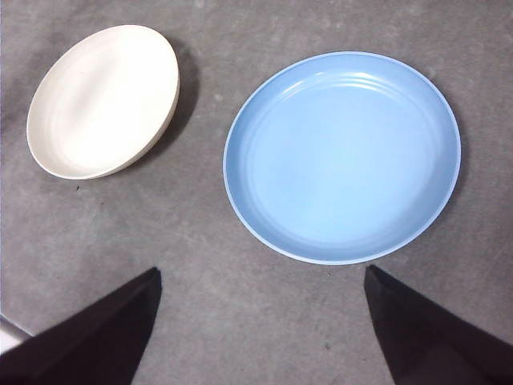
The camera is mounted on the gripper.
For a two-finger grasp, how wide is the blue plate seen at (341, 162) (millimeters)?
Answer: approx. 196 mm
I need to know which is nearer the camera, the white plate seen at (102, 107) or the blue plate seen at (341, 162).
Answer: the blue plate
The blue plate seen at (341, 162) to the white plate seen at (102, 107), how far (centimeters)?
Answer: approx. 29.1 cm
